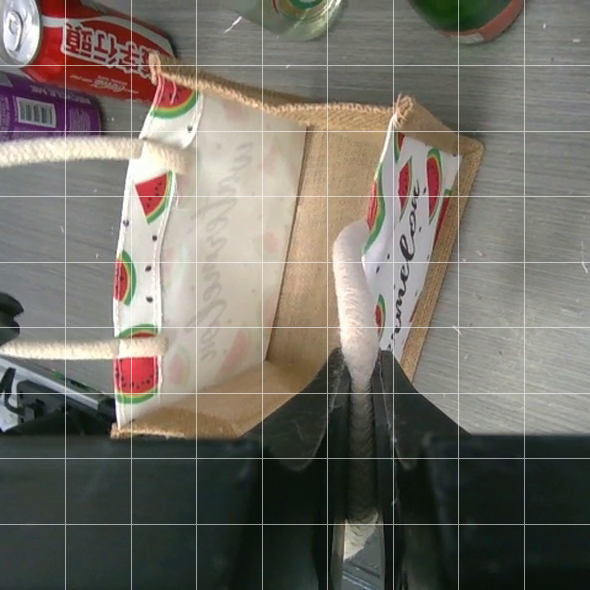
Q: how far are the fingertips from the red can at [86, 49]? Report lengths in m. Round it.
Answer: 0.33 metres.
